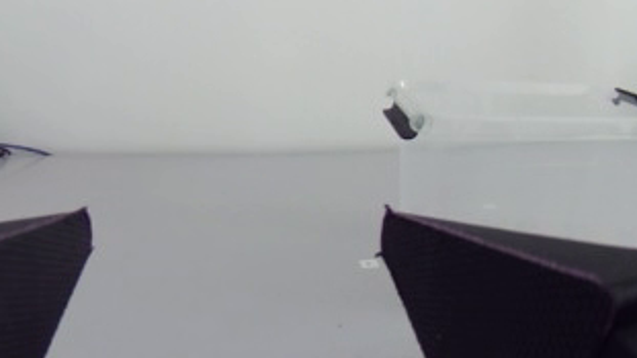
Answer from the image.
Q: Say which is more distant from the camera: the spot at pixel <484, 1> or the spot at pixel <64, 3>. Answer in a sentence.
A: I'd go with the spot at pixel <484, 1>.
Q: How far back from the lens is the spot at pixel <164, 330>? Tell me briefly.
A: Roughly 14.0 inches.
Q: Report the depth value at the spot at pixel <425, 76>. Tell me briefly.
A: Maybe 32.3 inches.
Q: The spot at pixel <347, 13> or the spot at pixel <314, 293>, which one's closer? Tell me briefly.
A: Going with the spot at pixel <314, 293>.
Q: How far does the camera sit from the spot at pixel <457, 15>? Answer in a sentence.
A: It's about 31.2 inches away.
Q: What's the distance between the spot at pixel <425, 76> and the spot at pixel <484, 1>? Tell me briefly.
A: 7.4 inches or so.
